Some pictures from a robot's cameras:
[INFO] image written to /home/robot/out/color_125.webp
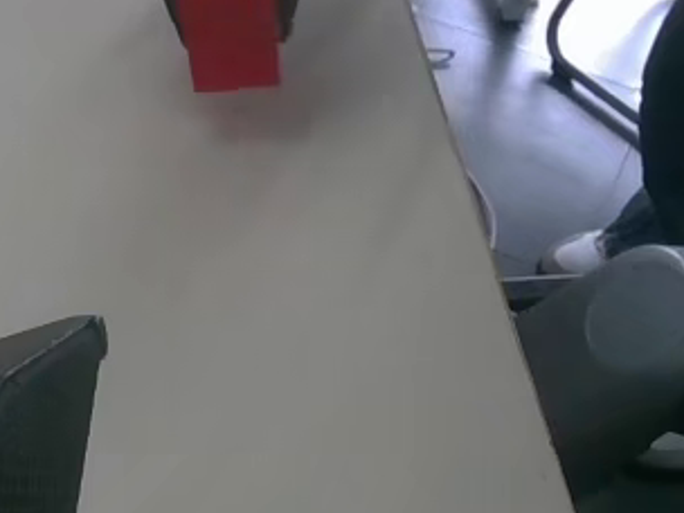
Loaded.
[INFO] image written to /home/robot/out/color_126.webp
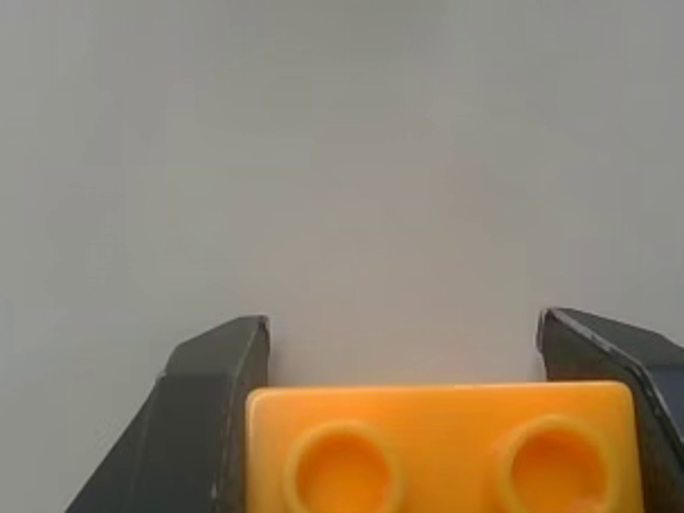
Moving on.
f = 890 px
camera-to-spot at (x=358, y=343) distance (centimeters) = 10.9
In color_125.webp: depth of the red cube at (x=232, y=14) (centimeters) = 30.5
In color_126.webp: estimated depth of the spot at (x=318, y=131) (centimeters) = 11.7
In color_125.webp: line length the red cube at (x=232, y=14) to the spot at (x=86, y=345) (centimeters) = 23.1
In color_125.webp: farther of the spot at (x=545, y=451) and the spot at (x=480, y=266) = spot at (x=480, y=266)
